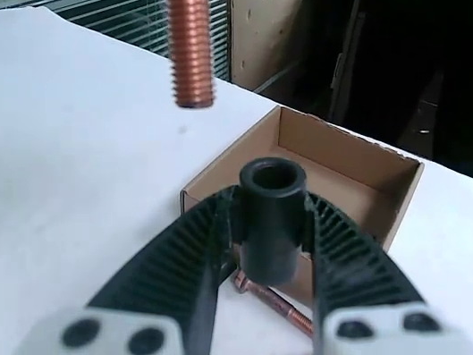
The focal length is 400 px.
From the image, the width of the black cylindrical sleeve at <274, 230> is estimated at 2.0 centimeters.
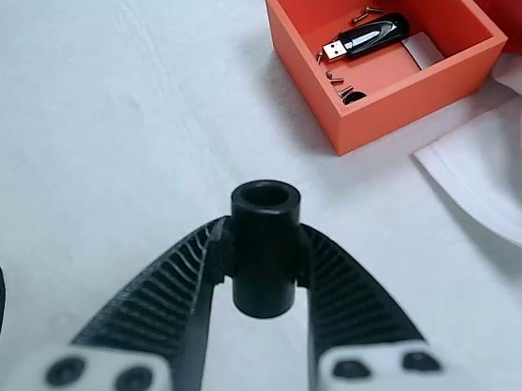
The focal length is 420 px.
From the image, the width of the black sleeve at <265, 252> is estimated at 2.5 centimeters.
